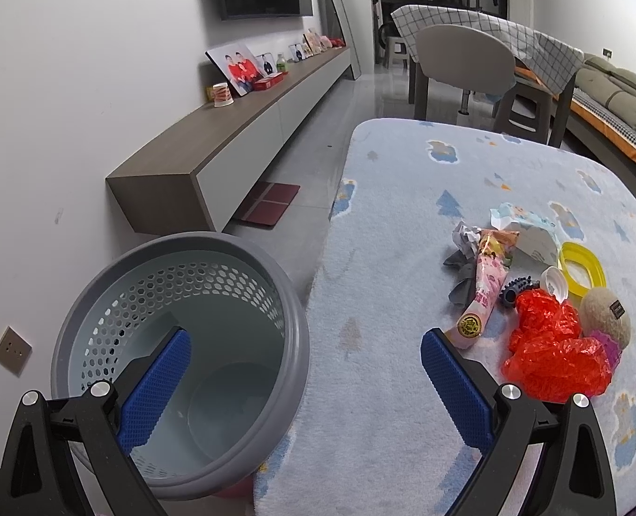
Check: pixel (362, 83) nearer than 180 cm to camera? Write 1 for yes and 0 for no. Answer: 0
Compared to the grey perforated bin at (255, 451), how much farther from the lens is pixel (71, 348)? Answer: 6.2 cm.
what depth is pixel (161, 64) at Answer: That's 68.1 cm.
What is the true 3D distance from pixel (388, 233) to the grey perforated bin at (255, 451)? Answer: That's roughly 24.1 cm.
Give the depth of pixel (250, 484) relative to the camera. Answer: The depth is 15.3 cm.
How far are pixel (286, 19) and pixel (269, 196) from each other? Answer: Straight line: 145.0 cm.
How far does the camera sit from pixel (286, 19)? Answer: Close to 147.4 cm.
